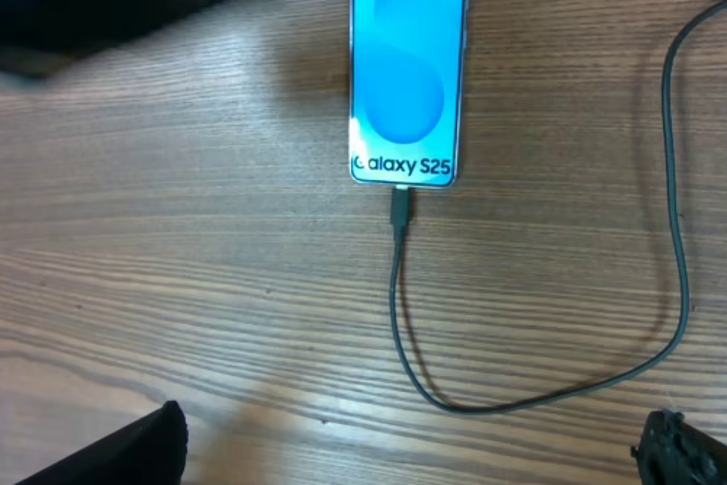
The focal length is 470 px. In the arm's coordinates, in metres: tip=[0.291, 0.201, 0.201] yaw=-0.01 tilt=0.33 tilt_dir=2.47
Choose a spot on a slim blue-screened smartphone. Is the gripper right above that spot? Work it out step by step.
Slim blue-screened smartphone: at (407, 31)
Spot straight below the gripper: (504, 243)
Offset right in the picture ~ -0.061 m
Offset up in the picture ~ 0.124 m
Picture right, in the arm's axes = (cos(yaw), sin(yaw)) = (cos(-0.01), sin(-0.01)) = (1.000, -0.010)
Picture up, in the arm's axes = (-sin(yaw), cos(yaw)) = (0.010, 1.000)
Move = offset right * picture right + offset up * picture up = -0.061 * (1.000, -0.010) + 0.124 * (0.010, 1.000) = (-0.060, 0.125) m
New position = tip + move = (0.291, 0.201) + (-0.060, 0.125) = (0.231, 0.326) m
Distance to move = sqrt((-0.060)**2 + 0.125**2) = 0.139 m
Lined up (within 0.02 m)? 0.139 >= 0.02, so no
